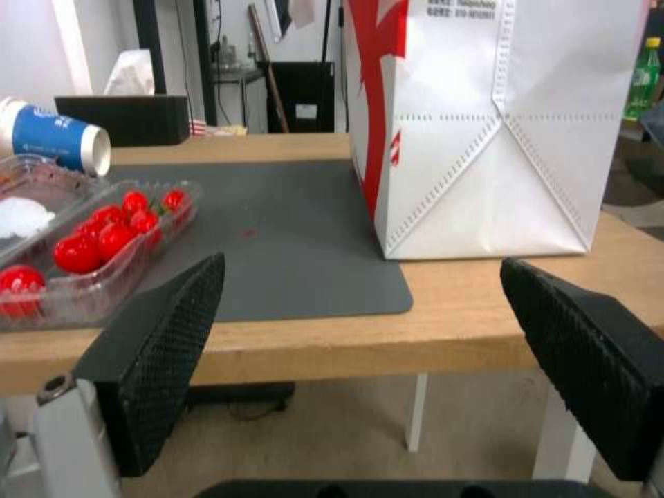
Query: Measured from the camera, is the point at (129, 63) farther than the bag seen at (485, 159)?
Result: yes
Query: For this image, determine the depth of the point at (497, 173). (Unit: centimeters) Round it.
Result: roughly 28 cm
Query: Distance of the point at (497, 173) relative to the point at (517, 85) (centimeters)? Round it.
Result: roughly 5 cm
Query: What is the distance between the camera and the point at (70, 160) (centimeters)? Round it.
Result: roughly 49 cm
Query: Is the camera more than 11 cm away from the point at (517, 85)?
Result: yes
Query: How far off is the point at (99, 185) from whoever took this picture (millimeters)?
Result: roughly 384 mm
